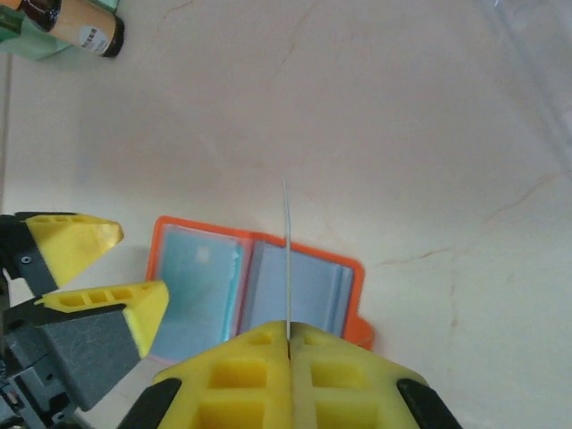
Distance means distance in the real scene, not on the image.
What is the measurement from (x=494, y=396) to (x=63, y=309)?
202 mm

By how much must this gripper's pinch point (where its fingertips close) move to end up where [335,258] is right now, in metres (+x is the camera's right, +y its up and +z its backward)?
(0.029, 0.008, -0.112)

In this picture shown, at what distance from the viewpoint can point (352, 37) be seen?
20.5cm

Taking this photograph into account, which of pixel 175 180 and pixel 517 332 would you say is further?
pixel 175 180

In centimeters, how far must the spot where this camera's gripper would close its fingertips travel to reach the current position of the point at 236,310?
14.6

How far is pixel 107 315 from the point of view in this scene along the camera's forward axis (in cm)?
16.8

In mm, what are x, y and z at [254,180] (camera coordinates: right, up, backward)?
(-21, 23, -245)

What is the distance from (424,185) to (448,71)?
57 mm

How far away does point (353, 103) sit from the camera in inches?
8.00

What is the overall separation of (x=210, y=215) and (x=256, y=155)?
6.2cm

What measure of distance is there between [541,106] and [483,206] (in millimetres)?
48

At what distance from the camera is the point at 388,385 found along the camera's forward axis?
6.2 cm

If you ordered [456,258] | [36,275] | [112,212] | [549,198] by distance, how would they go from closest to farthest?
[549,198] < [456,258] < [36,275] < [112,212]

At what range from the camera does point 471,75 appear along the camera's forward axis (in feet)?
0.547

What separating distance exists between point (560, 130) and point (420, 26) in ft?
0.281

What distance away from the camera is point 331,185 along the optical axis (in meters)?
0.210

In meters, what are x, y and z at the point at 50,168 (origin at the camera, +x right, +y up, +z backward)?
(-0.304, 0.060, -0.452)

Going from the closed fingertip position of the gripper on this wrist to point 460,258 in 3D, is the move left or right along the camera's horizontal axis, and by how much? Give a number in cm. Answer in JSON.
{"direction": "right", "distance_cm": 8.3}

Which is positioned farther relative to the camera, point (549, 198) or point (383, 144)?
point (383, 144)

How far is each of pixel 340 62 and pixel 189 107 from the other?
138mm

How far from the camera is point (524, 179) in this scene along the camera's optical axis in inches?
6.03

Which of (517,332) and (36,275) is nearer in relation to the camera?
(517,332)

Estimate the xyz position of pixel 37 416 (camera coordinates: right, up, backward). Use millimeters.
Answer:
(-114, -93, -161)

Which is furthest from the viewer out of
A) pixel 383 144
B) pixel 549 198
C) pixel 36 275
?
pixel 36 275

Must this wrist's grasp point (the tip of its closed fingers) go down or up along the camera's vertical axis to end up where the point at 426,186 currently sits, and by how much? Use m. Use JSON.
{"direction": "up", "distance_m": 0.048}

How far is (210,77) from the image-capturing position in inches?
10.87

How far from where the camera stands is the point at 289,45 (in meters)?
0.232
